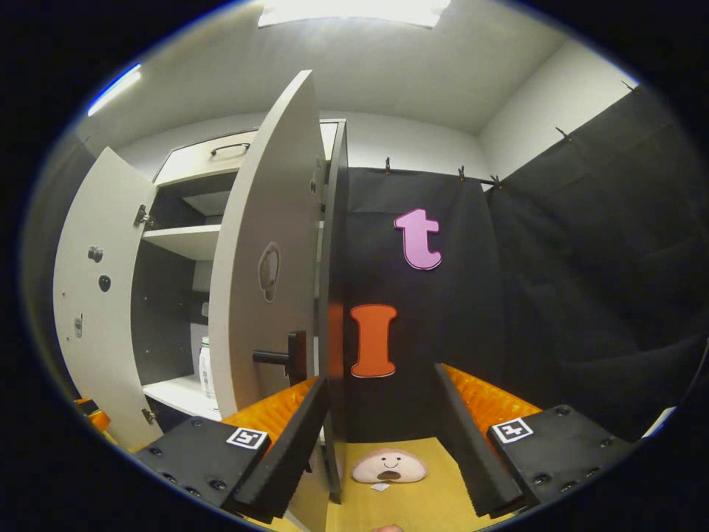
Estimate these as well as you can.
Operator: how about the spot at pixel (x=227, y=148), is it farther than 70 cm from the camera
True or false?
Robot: False
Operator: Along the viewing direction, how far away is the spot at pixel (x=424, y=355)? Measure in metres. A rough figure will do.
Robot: 0.82 m
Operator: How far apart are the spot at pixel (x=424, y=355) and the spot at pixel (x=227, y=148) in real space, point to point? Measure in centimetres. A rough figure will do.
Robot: 101 cm
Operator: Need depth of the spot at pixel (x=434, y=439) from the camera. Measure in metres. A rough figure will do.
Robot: 0.70 m
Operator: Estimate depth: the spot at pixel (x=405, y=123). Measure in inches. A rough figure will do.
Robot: 71 in
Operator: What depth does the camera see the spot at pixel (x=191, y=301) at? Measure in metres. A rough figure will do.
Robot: 0.71 m
